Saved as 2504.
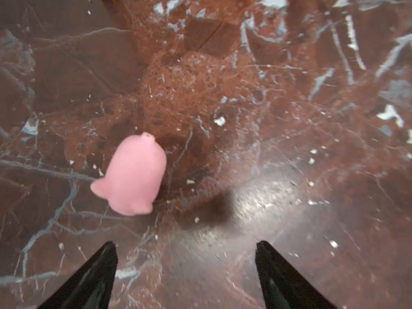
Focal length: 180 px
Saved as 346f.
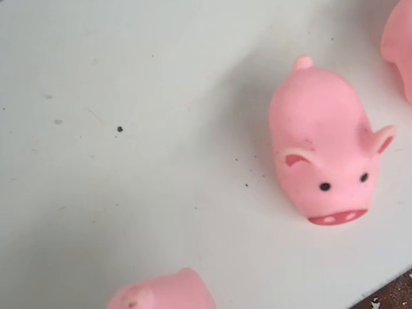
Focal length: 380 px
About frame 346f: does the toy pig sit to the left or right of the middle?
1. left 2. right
2. right
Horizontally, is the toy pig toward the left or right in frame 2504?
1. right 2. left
2. left
